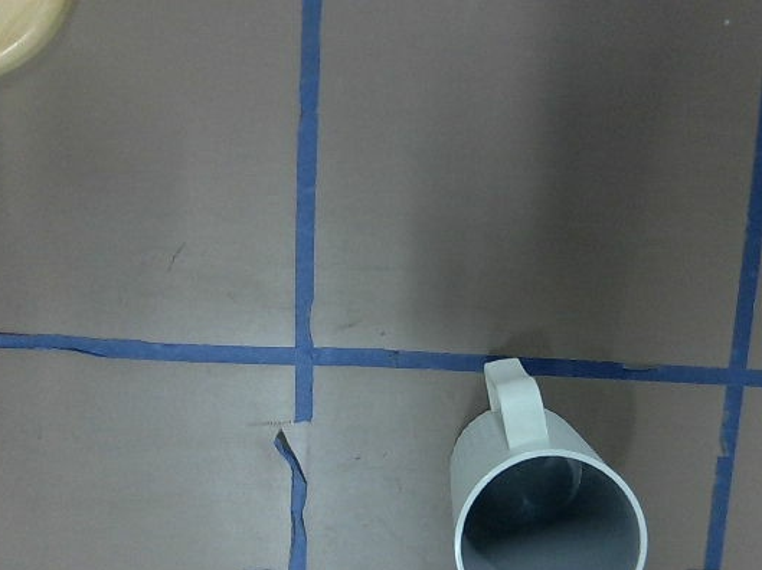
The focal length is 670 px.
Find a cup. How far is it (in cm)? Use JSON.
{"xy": [550, 533], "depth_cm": 36.6}
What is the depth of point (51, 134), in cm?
34.9
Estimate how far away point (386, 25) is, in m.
0.342
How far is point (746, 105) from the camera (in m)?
0.350
